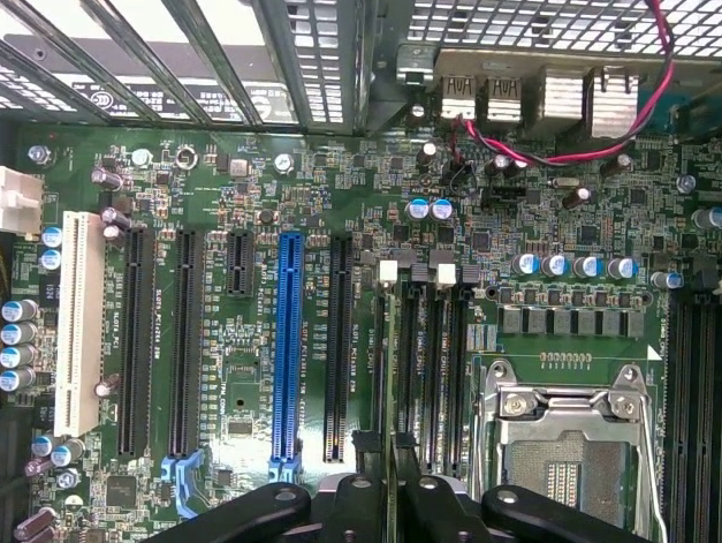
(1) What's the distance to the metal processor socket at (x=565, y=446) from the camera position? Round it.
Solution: 19 cm
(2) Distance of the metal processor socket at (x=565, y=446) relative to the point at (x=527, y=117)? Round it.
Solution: 13 cm
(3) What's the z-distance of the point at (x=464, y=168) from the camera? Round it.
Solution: 18 cm
